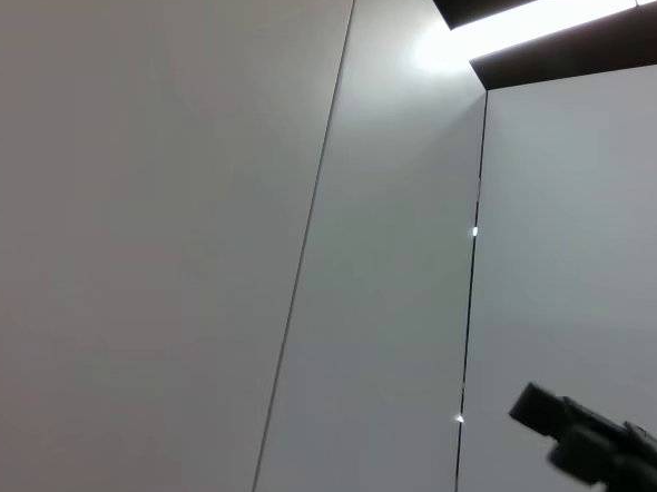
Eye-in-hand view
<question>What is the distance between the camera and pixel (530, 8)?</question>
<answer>2.623 meters</answer>
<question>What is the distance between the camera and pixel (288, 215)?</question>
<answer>0.650 meters</answer>
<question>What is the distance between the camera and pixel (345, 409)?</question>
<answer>0.701 meters</answer>
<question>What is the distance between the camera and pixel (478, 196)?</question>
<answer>1.119 meters</answer>
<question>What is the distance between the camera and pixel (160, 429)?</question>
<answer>0.487 meters</answer>
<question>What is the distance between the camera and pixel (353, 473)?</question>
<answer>0.701 meters</answer>
